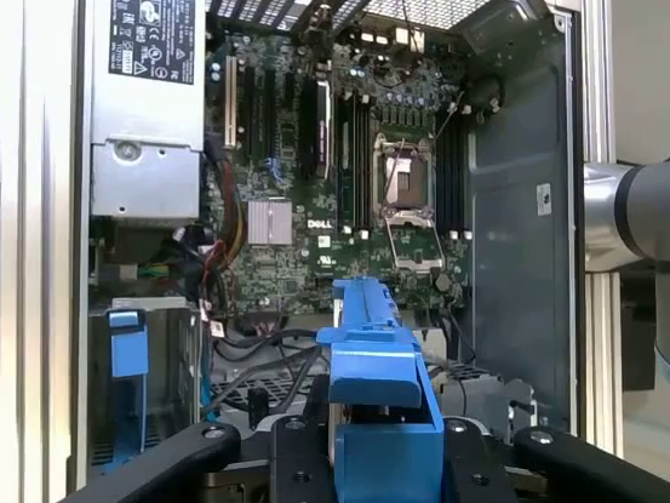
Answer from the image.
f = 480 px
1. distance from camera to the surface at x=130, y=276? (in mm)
Approx. 341 mm.
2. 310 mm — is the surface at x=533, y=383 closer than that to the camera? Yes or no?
No.
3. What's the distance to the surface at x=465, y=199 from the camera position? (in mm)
Approx. 565 mm.
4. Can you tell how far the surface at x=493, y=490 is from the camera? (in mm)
Approx. 91 mm.
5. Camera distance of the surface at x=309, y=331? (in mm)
Approx. 497 mm.
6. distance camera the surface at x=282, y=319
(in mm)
Approx. 485 mm.
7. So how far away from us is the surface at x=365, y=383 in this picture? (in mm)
Approx. 103 mm.
